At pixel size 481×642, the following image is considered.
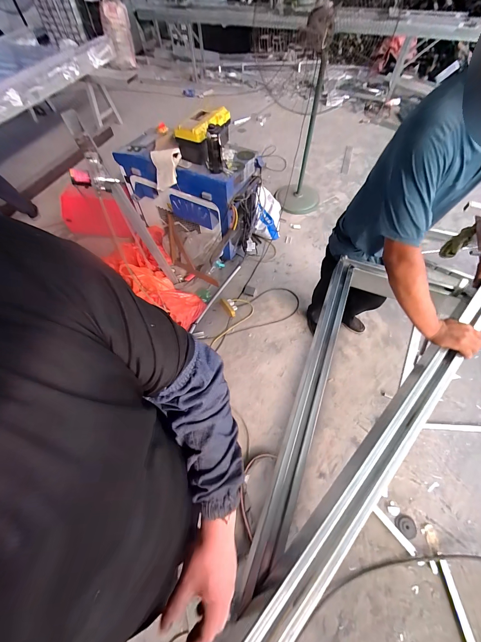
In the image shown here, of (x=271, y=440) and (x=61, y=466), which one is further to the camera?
(x=271, y=440)

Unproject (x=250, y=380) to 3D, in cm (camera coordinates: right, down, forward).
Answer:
(5.8, 36.1, 153.0)

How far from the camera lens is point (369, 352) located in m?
1.621

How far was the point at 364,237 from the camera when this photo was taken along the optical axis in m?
0.838

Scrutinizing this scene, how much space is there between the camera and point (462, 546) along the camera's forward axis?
3.661 ft

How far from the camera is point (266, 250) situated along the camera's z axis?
201.9 cm

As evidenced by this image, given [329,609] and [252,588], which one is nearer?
[252,588]

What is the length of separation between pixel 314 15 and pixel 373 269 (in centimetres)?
149.8

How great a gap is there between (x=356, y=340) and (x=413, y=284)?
1.081m

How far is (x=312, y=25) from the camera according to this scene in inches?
55.70

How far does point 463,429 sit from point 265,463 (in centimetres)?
108.5

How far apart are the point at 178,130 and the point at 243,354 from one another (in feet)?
4.170

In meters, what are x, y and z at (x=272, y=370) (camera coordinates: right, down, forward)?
(0.194, 0.304, 1.543)

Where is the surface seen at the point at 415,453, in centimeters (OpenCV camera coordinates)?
(92.0, 69.6, 131.8)

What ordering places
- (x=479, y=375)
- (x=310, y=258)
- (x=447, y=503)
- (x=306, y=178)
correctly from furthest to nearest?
1. (x=306, y=178)
2. (x=310, y=258)
3. (x=479, y=375)
4. (x=447, y=503)

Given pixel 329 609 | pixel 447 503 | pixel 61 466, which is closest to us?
pixel 61 466

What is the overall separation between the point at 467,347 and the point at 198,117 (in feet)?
5.355

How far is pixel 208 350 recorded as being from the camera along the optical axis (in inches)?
16.44

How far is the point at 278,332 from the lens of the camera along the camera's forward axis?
65.11 inches

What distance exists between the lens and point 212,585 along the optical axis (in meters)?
0.338

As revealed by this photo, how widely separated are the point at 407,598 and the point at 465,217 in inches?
100.56

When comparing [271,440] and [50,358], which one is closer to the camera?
[50,358]

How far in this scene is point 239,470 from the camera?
0.397m
